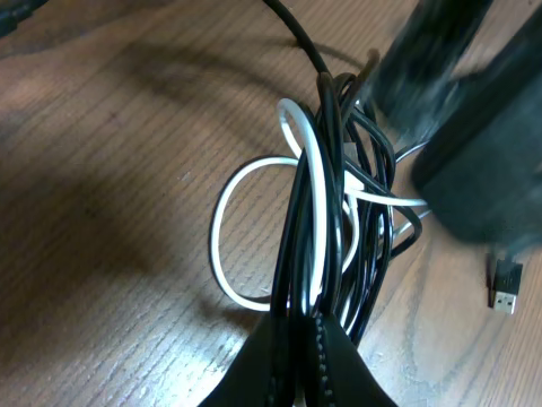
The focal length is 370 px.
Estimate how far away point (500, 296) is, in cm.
24.6
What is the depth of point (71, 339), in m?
0.128
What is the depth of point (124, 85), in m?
0.147
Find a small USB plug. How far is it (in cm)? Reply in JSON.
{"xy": [508, 269], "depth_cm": 25.1}
